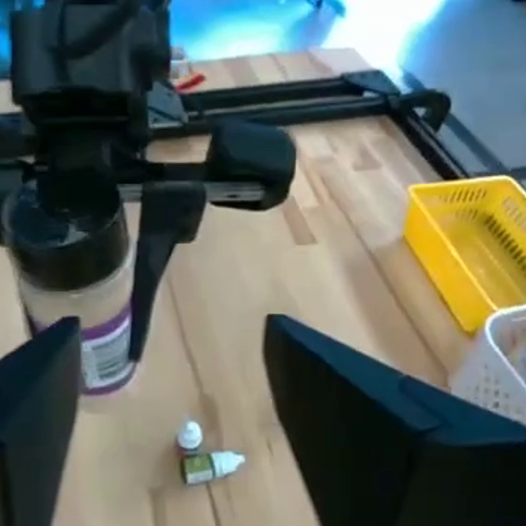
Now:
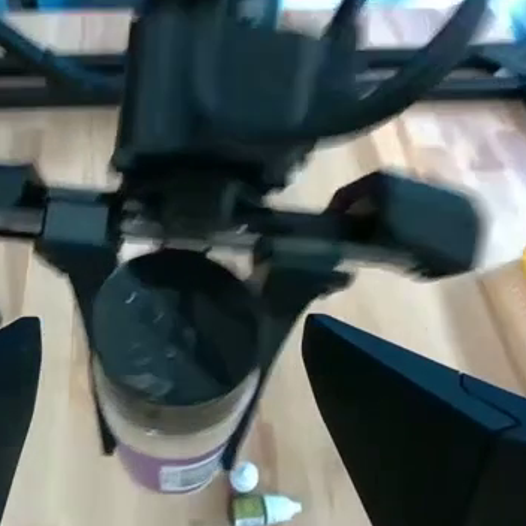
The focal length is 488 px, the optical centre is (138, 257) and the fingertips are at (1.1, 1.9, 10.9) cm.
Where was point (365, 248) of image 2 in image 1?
[221, 183]
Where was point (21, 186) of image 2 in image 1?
out of view
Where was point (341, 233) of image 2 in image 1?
[207, 175]
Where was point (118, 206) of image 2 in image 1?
[31, 169]
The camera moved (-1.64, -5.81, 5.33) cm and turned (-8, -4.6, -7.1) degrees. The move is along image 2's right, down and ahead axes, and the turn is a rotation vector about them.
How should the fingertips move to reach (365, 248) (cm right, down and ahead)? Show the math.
Same point in image 1: (221, 183)
Lens distortion: small
Without the rotation = (221, 183) rotated by (8, 4.6, 7.1) degrees = (278, 123)
Disparity in y = 123 - 248 = -125 px
Pixels from centre = 123 - 257 = -134 px
Depth = (focal length * move down - pixels from centre * move ahead) / disparity = (488 * (-5.81) - (-134) * 5.33) / (-125) = (-2835.28 - (-714.22)) / (-125) = -2121.06 / (-125) = 17.0 cm
Right of the camera = (x - centre x) * depth / focal length = (365 - 138) * 17.0 / 488 = 7.9 cm
Down from the camera = (y - centre y) * depth / focal length = (248 - 257) * 17.0 / 488 = -0.3 cm
Offset = (right, down, depth) - fingertips = (7.9, -0.3, 17.0) - (1.1, 1.9, 10.9) = (6.8, -2.2, 6.1) cm
Between the fingers? no
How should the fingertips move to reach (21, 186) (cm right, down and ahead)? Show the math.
Same point in image 1: out of view, so can't triangulate
Depth: about 16.3 cm
Right of the camera = (x - centre x) * depth / focal length = (21 - 138) * 16.3 / 488 = -3.9 cm
Down from the camera = (y - centre y) * depth / focal length = (186 - 257) * 16.3 / 488 = -2.4 cm
Offset = (right, down, depth) - fingertips = (-3.9, -2.4, 16.3) - (1.1, 1.9, 10.9) = (-5.0, -4.3, 5.4) cm
Between the fingers? no
